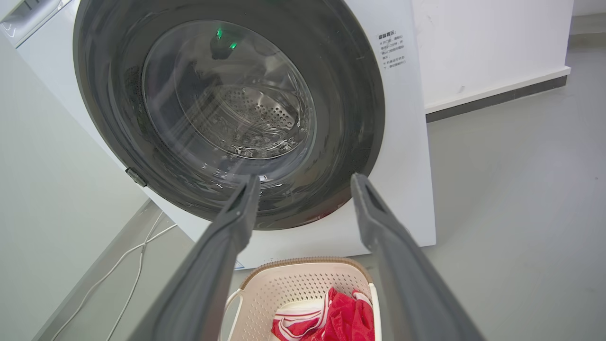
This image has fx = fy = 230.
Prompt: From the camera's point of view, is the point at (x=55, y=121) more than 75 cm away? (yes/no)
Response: yes

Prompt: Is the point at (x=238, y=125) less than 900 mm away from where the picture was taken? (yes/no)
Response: yes

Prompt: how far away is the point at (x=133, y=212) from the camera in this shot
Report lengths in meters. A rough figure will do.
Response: The distance from the camera to the point at (x=133, y=212) is 1.31 m.

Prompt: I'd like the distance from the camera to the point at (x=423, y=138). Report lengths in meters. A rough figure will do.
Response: In camera coordinates, the point at (x=423, y=138) has a depth of 0.39 m.

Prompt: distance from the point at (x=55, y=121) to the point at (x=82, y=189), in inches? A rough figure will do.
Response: The segment joining the point at (x=55, y=121) and the point at (x=82, y=189) has a length of 13 in.

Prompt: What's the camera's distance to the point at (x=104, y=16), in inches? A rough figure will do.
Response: From the viewpoint of this photo, the point at (x=104, y=16) is 12 in away.

